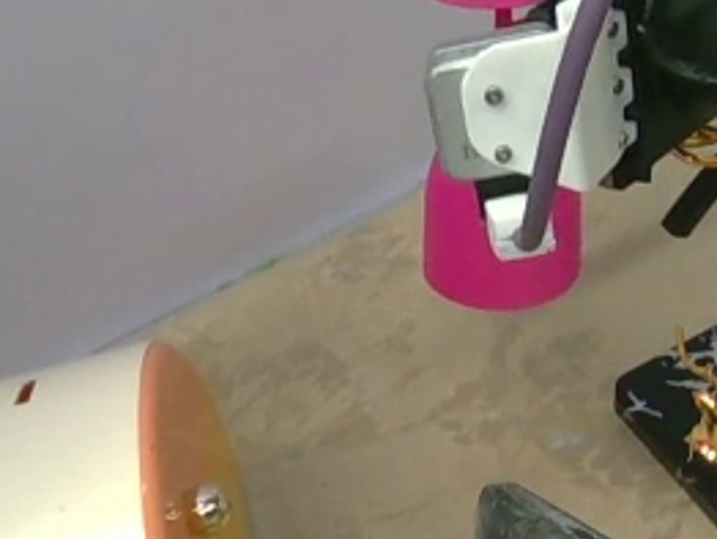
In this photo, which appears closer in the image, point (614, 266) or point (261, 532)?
point (261, 532)

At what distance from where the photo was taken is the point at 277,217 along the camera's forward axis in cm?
82.4

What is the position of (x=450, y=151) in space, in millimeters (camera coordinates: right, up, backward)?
(28, 38, -354)

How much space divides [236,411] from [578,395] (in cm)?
22.9

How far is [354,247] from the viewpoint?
32.55 inches

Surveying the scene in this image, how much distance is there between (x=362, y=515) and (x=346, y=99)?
30.2 cm

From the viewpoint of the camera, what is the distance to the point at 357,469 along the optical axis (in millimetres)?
698

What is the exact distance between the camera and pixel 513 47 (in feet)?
1.103

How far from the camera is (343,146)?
81.6cm

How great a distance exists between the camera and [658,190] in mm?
822

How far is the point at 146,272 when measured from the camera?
790mm

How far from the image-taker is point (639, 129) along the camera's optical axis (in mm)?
392

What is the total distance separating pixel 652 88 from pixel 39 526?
28.0 cm

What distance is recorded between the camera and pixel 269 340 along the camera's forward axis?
77.7 centimetres

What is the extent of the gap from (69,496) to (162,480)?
38 millimetres

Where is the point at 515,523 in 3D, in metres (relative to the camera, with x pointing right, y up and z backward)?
(0.019, -0.031, -0.133)

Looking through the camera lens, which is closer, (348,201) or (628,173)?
(628,173)

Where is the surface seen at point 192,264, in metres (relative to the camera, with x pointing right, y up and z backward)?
(-0.127, 0.004, -0.807)

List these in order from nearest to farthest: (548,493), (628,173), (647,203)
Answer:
(628,173) → (548,493) → (647,203)

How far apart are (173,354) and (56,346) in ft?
1.041

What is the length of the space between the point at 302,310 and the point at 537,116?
0.466 metres

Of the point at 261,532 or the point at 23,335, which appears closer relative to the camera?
the point at 261,532

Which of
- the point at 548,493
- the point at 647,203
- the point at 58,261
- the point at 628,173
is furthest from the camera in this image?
the point at 647,203
